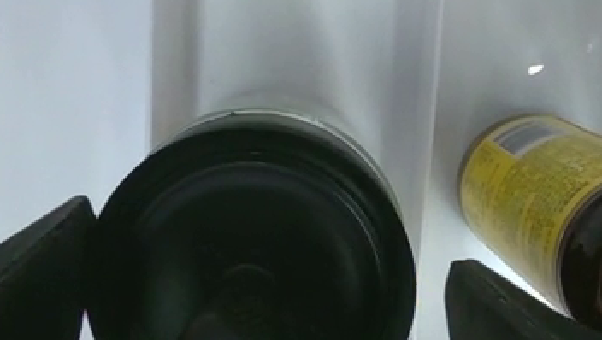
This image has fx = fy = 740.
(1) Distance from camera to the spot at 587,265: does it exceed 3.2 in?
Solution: Yes.
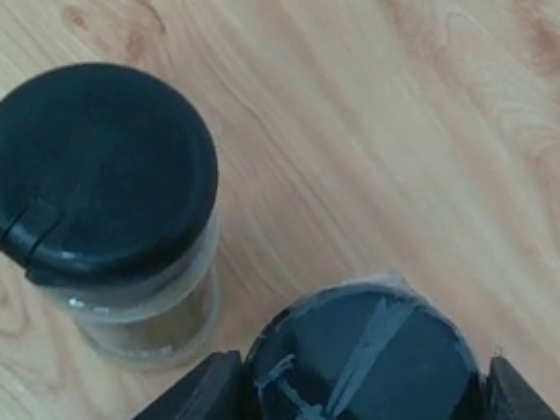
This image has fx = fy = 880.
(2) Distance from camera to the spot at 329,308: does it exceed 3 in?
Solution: Yes.
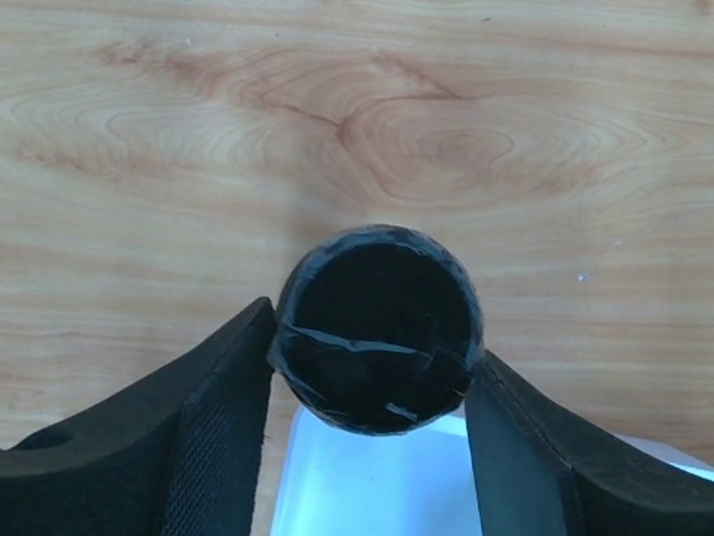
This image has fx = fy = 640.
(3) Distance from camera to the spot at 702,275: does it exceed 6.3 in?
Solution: Yes.
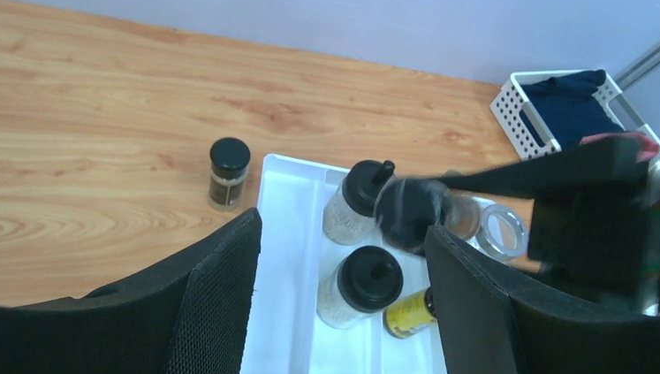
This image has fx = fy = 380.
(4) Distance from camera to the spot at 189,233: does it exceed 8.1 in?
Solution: Yes.
